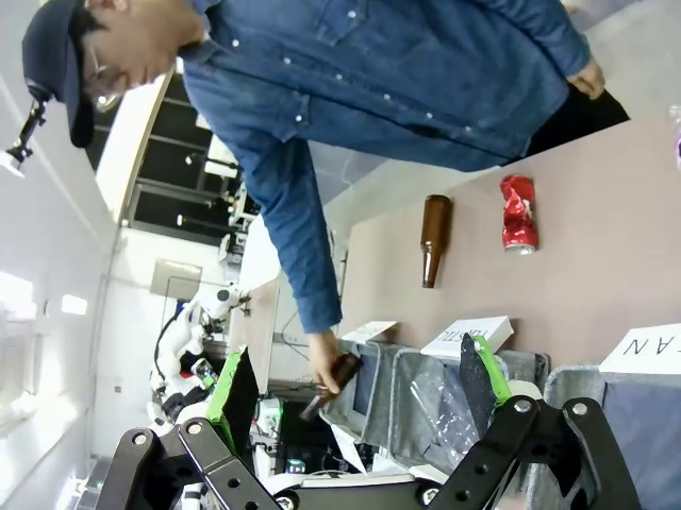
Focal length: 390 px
the spot at pixel (364,265) vs the spot at pixel (360,48) farther: spot at pixel (364,265)
nearer item, the spot at pixel (555,325) vs the spot at pixel (614,282): spot at pixel (614,282)
camera depth of the spot at pixel (496,231) (centimeters): 61.7
distance camera to the spot at pixel (495,307) (centimeters): 59.2
depth of the spot at pixel (575,193) (centimeters): 47.5
